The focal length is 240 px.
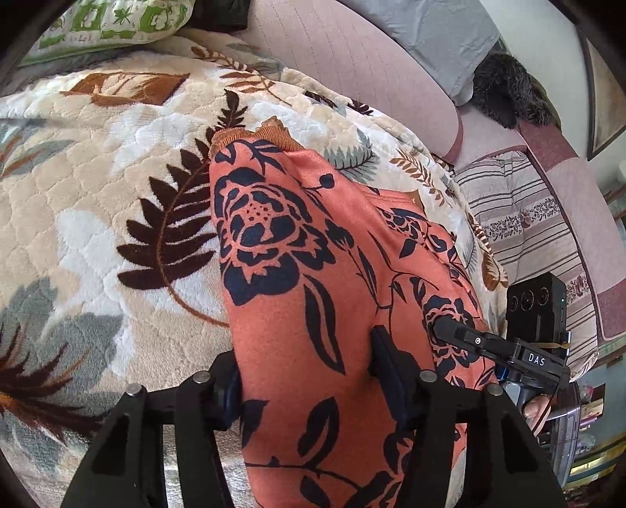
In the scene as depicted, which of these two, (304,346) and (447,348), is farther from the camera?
(447,348)

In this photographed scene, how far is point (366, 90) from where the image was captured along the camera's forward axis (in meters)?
0.366

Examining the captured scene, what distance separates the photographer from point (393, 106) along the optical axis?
40.6 centimetres

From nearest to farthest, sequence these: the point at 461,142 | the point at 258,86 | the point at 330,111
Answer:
the point at 258,86, the point at 330,111, the point at 461,142

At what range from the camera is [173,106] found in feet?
0.513

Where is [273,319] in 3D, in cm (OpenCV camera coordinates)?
(-1.4, 1.8, 8.4)

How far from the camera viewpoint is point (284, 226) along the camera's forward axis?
107 mm

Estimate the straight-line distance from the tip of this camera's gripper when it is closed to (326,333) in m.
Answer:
0.042

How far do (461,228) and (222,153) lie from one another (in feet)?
1.737

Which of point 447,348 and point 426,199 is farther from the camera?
point 426,199

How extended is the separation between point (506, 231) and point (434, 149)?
31.1 cm

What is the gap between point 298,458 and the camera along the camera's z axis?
6.5 centimetres

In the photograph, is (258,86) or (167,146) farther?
(258,86)

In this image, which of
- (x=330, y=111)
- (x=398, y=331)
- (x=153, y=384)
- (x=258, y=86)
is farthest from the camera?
(x=330, y=111)

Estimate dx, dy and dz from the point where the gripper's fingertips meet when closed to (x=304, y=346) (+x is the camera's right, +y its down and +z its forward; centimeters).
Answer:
(-0.3, -0.7, -4.7)

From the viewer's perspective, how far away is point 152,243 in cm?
12.1

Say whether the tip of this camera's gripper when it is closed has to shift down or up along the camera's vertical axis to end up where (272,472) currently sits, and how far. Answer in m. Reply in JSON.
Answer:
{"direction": "down", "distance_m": 0.037}

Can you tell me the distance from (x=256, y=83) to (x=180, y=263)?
0.887ft

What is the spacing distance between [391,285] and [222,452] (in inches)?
5.54

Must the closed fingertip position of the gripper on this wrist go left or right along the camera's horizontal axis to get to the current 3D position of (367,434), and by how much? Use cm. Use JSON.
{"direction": "right", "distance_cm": 2.4}

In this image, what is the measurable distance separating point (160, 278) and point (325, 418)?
0.368ft

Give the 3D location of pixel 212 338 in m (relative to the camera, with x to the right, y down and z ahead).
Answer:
(-0.056, 0.040, 0.123)

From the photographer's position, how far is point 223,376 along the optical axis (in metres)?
0.078

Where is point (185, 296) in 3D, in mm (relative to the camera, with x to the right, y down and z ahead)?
(-72, 16, 123)

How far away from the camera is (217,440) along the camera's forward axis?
0.299 feet

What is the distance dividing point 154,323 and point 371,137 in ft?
1.336

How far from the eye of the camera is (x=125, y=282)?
103 mm
